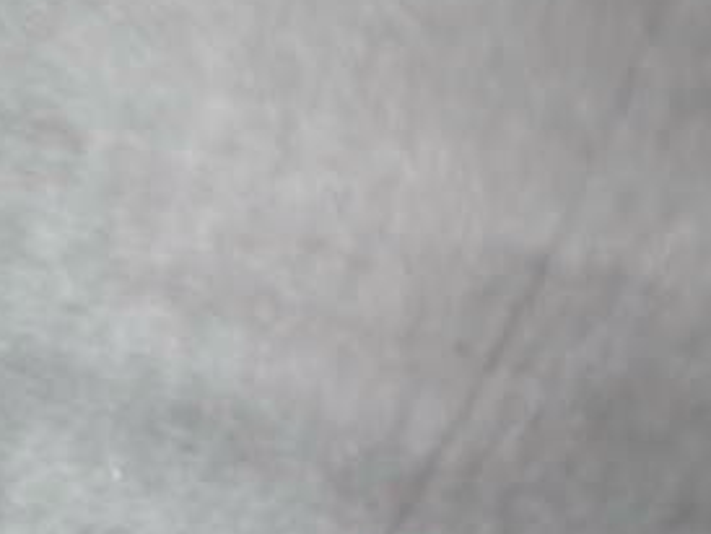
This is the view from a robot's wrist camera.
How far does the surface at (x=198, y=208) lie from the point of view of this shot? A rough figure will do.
23 centimetres
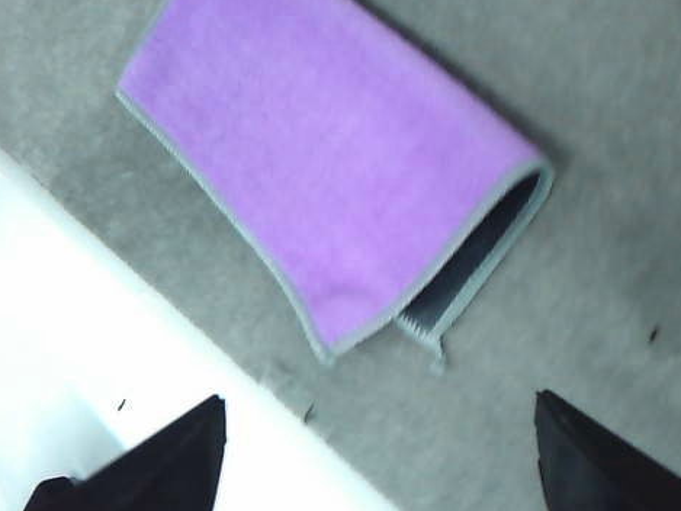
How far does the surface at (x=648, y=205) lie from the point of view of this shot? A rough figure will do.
25 centimetres
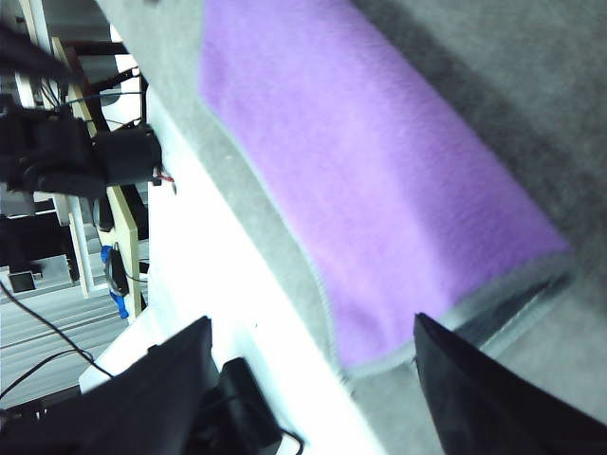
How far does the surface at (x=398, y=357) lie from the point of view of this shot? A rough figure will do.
17 centimetres
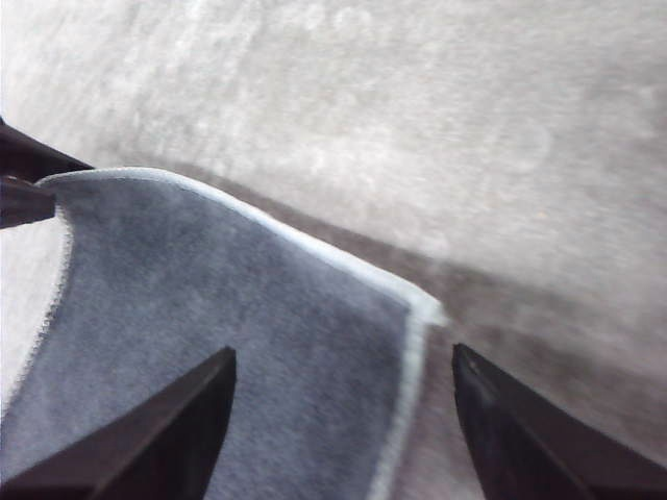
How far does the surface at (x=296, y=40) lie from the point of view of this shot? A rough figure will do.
22 centimetres
